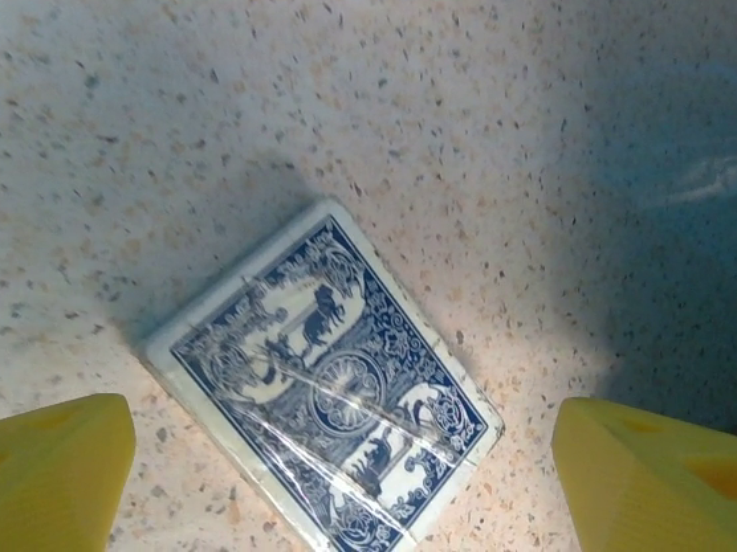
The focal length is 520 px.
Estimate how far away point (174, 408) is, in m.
0.136
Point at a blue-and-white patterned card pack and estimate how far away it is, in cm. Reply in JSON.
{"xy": [310, 366], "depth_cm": 13.4}
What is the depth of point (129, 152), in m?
0.141
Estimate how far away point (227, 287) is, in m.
0.128
